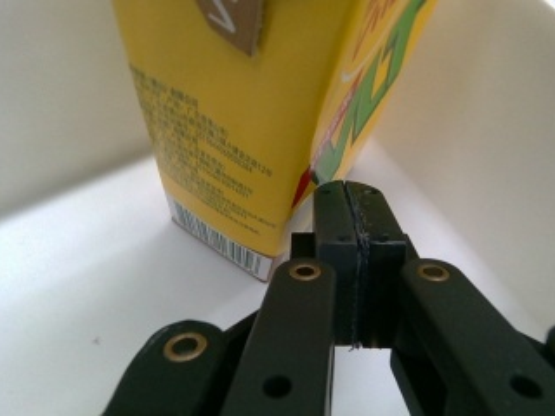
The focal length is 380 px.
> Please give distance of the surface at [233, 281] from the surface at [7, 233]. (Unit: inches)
3.0
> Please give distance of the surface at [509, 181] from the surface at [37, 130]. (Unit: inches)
5.8
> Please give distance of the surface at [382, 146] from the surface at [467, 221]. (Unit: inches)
1.8
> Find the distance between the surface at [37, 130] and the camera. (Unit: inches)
4.6
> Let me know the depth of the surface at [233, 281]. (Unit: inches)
5.1
